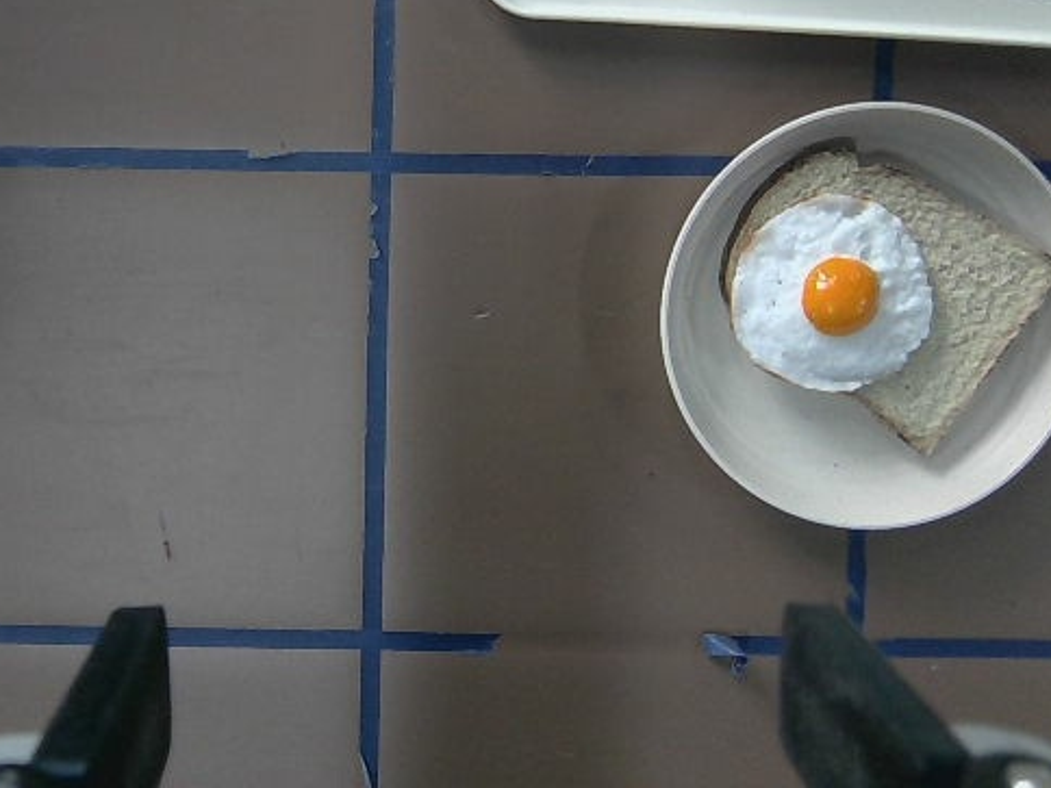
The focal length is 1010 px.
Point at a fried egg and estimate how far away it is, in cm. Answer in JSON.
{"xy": [828, 289], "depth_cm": 45.4}
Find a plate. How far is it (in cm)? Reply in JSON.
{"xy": [813, 452], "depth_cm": 49.0}
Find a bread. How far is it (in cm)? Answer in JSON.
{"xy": [993, 278], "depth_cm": 46.5}
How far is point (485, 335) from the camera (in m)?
0.493
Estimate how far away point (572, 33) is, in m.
0.483
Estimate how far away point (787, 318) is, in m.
0.461
